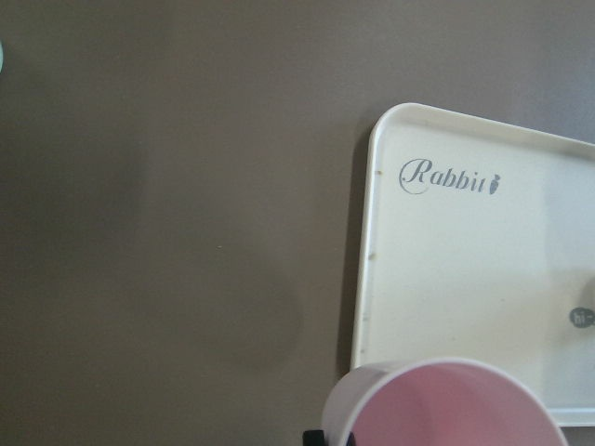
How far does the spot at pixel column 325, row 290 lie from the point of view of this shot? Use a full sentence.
Looking through the camera, the spot at pixel column 325, row 290 is about 11.3 in away.
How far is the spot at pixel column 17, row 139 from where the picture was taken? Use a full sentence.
From the viewpoint of this photo, the spot at pixel column 17, row 139 is 9.6 in away.
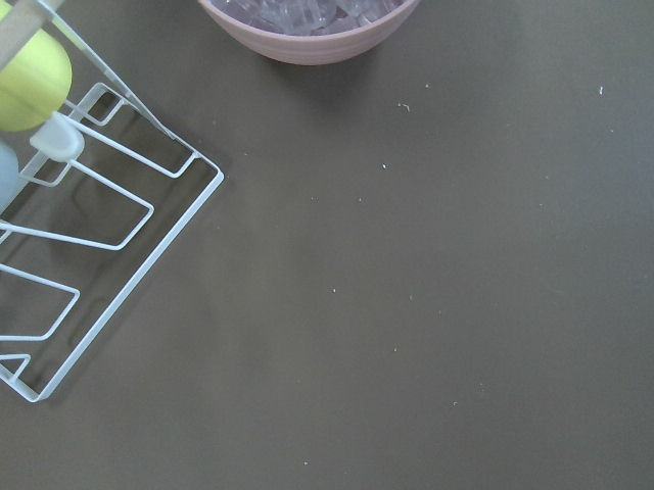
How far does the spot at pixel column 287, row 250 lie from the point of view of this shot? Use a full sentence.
Looking through the camera, the spot at pixel column 287, row 250 is about 15.0 in away.
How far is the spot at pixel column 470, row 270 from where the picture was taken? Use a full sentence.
From the viewpoint of this photo, the spot at pixel column 470, row 270 is 14.9 in away.
